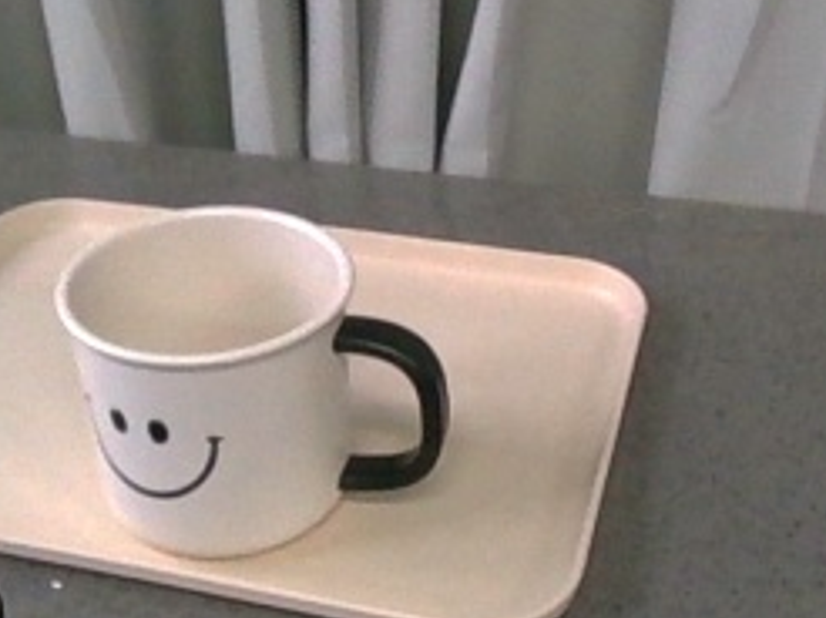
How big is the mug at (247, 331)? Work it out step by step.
Actual size ≈ 11.5 cm
Edges: (215, 209), (300, 531)
Size in pixels = √((300 - 215)² + (531 - 209)²) = 333 px
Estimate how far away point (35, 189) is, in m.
0.694
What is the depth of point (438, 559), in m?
0.450
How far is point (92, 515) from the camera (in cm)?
46.9
